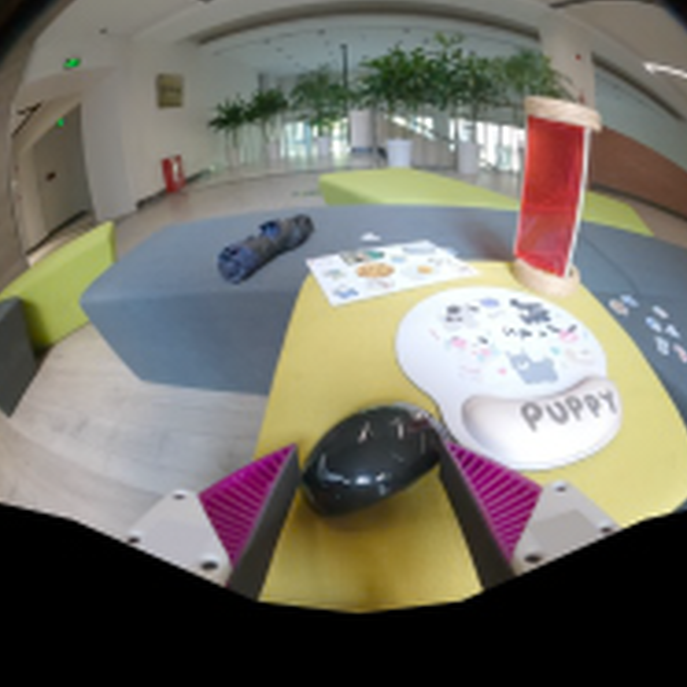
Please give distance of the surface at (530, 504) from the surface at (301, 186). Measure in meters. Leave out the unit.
3.642
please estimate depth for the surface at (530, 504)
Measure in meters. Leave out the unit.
0.083
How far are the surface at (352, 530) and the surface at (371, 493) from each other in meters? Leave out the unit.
0.043
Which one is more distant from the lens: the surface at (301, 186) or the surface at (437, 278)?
surface at (301, 186)
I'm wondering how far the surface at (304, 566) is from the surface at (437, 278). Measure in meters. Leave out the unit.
0.354
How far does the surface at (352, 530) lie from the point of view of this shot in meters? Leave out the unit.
0.173
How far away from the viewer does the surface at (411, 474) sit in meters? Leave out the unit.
0.159
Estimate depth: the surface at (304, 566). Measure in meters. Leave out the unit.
0.154
